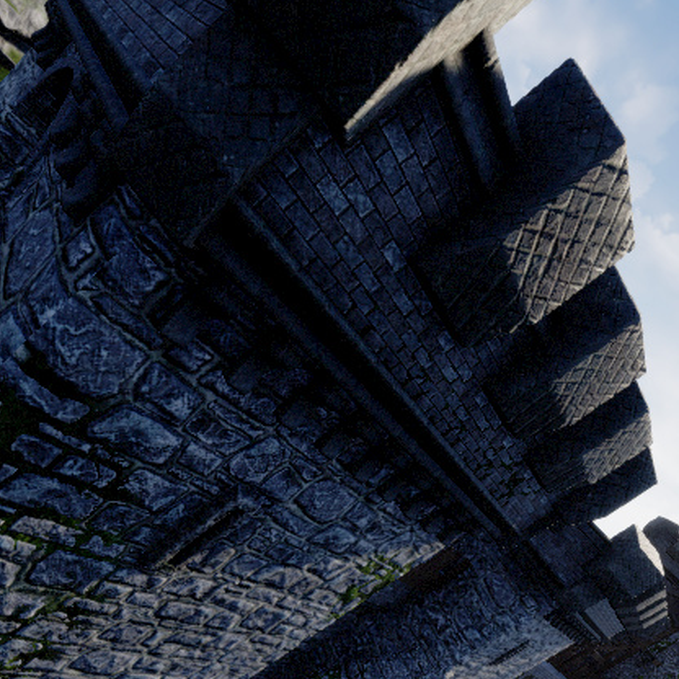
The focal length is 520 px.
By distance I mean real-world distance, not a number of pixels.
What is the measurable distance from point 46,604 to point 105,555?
1.24 metres

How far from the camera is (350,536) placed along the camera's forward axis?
902 cm

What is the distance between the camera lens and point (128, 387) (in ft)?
16.5

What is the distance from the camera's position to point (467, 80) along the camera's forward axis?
427cm

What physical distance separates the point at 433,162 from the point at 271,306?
5.78 ft

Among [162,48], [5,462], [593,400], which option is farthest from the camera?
[593,400]

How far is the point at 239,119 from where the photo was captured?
12.0 feet

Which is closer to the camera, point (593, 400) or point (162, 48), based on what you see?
point (162, 48)

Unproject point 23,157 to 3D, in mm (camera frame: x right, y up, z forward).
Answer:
(-5614, 3200, 8998)

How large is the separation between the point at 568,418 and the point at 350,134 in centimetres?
521

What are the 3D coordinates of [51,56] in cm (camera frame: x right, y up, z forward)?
(-493, 477, 887)

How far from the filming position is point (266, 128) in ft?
12.0

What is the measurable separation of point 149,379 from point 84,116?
8.91 feet

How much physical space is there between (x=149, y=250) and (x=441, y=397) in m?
3.96

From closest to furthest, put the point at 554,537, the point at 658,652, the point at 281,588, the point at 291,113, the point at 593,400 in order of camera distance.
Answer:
the point at 291,113 → the point at 593,400 → the point at 281,588 → the point at 554,537 → the point at 658,652

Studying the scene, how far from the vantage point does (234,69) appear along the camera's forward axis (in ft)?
12.0

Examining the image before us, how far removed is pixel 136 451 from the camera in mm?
5581

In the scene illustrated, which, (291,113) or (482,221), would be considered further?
(482,221)

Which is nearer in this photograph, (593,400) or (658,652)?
(593,400)

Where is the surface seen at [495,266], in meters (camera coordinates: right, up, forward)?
(1.33, 0.61, 4.90)

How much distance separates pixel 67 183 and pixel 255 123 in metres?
2.98

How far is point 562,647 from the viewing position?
24972mm

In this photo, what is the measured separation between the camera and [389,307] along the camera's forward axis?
5.31 m
